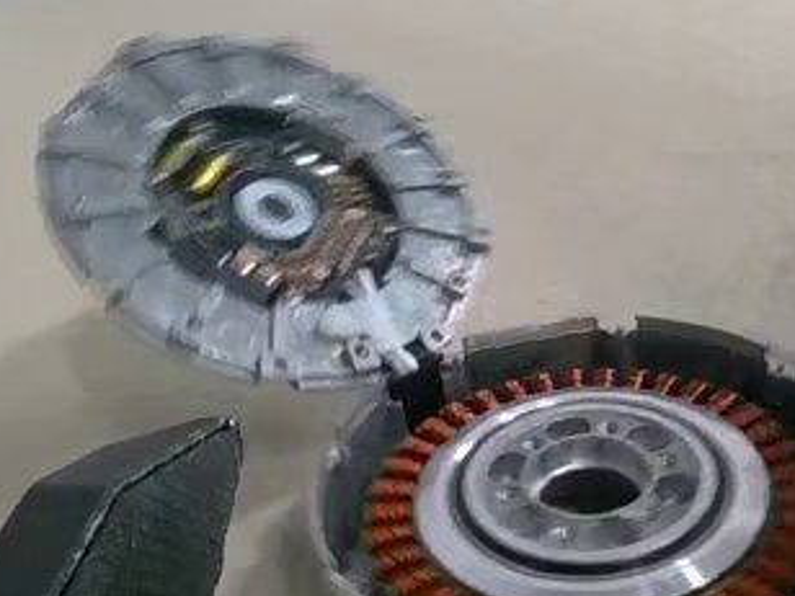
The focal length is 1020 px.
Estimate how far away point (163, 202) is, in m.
0.177
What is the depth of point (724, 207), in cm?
28.3
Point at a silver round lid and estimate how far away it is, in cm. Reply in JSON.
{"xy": [251, 205], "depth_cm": 18.6}
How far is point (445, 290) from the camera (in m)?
0.195
